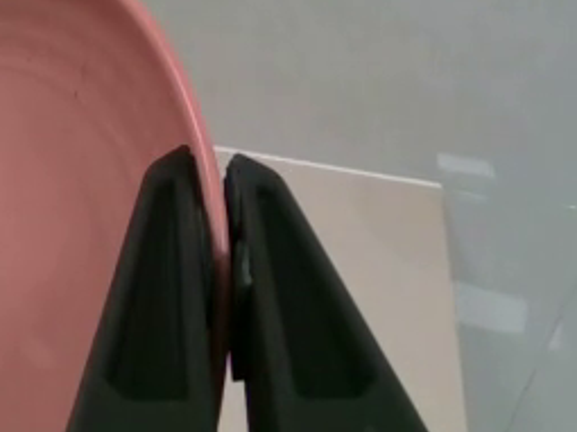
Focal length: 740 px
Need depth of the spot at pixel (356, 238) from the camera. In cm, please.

It's roughly 69.1 centimetres from the lens.

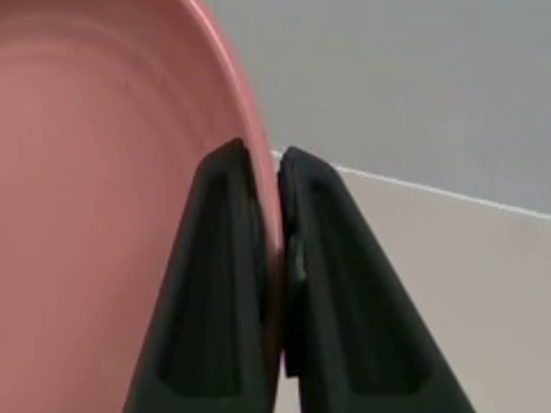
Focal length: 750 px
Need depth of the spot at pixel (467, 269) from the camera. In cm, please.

It's roughly 69.1 centimetres from the lens.

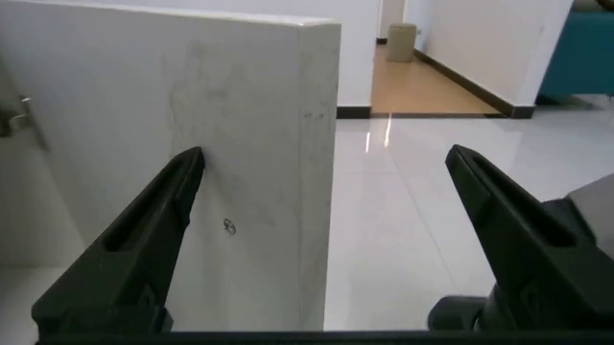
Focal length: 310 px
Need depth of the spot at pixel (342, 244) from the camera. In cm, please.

It's roughly 100.1 centimetres from the lens.

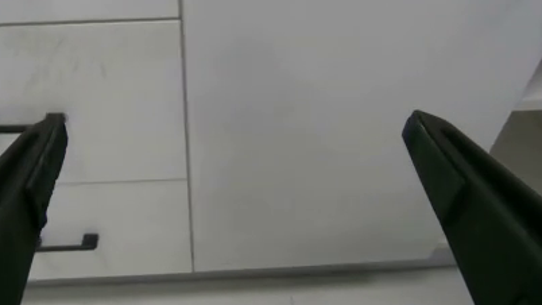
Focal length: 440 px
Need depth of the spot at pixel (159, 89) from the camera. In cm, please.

It's roughly 46.8 centimetres from the lens.

